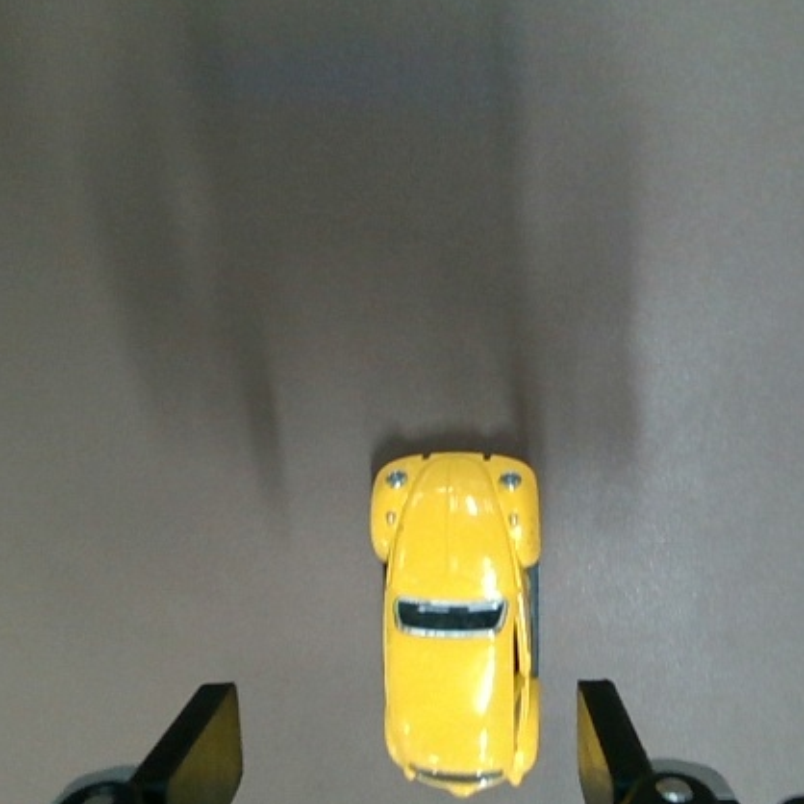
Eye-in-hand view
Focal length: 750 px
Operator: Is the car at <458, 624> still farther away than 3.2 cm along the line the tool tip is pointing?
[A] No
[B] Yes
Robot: A
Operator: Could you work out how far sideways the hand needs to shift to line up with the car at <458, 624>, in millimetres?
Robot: right 11 mm
